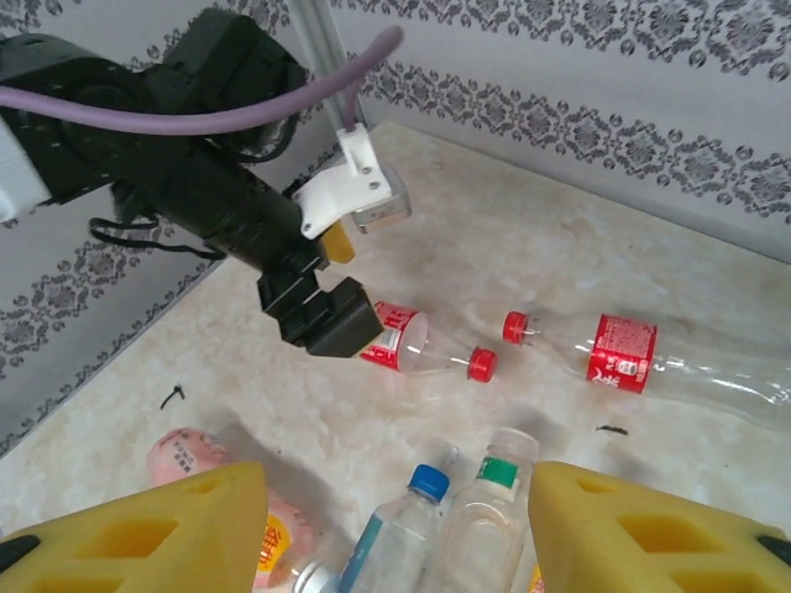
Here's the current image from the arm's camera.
- Find the displacement vector from the gripper fingertips to the red label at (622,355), in centimetres, with components along the camera axes, x right, y down, z forward.
= [18.4, 0.8, 30.2]
- What are the coordinates, in centimetres, of the blue-capped bottle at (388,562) in a camera-centered frame with axes x right, y down, z forward?
= [-0.5, 19.8, 36.7]
